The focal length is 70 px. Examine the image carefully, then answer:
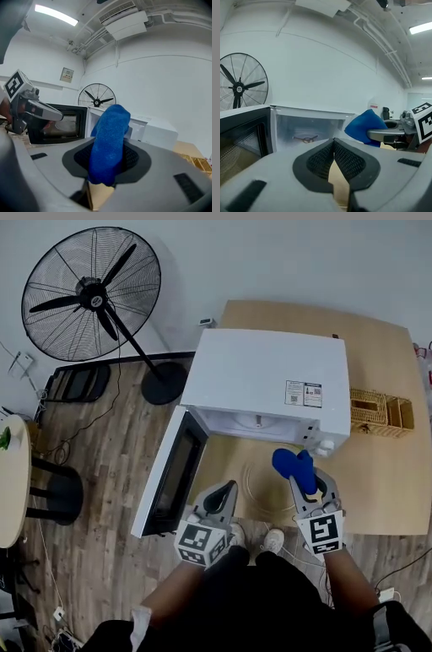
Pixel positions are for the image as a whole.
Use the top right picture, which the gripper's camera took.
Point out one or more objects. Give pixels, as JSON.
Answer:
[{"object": "roller ring", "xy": [305, 137]}]

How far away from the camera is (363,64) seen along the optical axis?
1.57m

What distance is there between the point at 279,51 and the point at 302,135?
132.7cm

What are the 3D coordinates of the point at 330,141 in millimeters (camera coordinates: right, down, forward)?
(6, 52, 98)

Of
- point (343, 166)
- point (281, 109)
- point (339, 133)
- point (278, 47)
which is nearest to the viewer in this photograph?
point (343, 166)

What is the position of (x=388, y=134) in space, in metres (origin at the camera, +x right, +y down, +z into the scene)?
(0.152, 0.073, 0.136)

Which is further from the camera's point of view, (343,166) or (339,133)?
(339,133)

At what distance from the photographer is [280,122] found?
402 millimetres

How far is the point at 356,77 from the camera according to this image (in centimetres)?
150.2

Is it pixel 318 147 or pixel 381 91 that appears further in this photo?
pixel 381 91

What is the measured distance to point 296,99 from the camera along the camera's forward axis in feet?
3.63

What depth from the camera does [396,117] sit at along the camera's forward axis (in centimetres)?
270.1

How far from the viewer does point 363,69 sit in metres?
1.57

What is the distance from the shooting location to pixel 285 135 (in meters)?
0.40

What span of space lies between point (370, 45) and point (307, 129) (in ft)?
9.27

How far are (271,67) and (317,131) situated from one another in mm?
1183

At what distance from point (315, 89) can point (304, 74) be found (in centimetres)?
32.8

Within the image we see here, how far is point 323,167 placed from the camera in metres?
0.08
